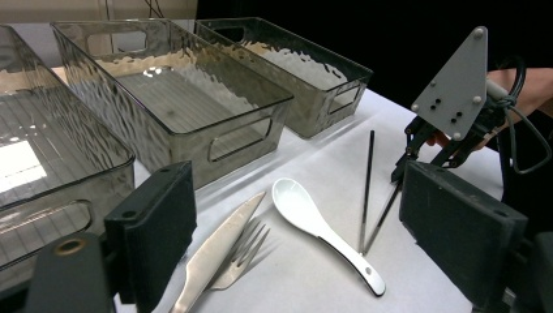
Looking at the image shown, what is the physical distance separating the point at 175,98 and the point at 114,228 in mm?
366

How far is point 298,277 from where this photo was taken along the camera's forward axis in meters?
0.234

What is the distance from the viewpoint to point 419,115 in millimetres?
311

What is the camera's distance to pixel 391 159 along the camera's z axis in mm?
406

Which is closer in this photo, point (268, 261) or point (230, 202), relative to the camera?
point (268, 261)

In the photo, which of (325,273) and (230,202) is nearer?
(325,273)

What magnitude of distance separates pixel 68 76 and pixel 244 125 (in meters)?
0.256

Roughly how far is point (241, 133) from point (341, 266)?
0.202 metres

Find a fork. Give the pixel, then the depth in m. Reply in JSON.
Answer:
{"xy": [244, 251], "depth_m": 0.241}

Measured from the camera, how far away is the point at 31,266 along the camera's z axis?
17.6cm

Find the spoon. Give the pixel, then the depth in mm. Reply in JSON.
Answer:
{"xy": [320, 221], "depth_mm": 272}

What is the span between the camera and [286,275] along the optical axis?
0.232 m

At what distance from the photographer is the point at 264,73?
394mm

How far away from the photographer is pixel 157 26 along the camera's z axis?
422mm

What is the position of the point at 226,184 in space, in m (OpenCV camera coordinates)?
(-0.053, 0.029, 0.297)

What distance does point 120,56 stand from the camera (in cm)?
40.8

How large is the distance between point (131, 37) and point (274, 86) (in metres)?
0.239

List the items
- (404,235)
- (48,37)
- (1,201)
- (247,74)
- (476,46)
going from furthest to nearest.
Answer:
(48,37) > (247,74) > (404,235) > (476,46) > (1,201)

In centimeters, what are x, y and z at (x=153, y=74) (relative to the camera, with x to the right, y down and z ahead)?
(-19.2, -12.7, 43.9)
